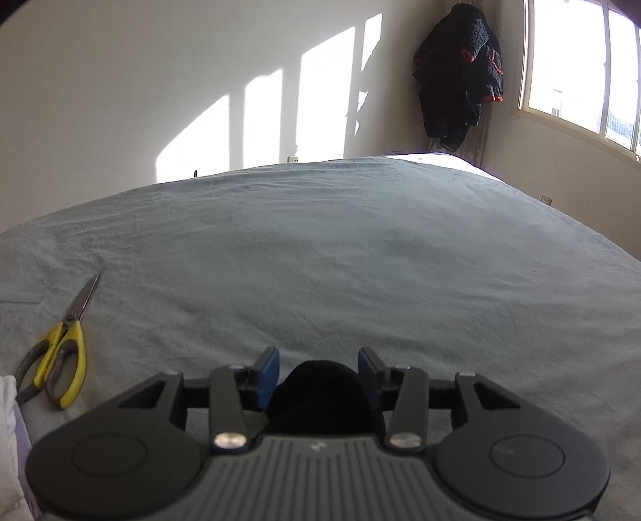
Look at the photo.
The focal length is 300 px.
[request] Check: pixel x=204, y=102 nearer than 200 cm to camera? (yes/no)
[reply] yes
[request] From this vantage point, how far off is pixel x=427, y=198?
[reply] 70.3 cm
[request] Is it the case that pixel x=111, y=69 lies farther from the camera than pixel x=337, y=133? (yes/no)
[reply] no
[request] Measure how far pixel x=395, y=183 and pixel x=337, y=133 are from each other.
[reply] 103.4 cm
[request] Please report the distance between the lens and pixel x=203, y=78.
[reply] 97.7 cm
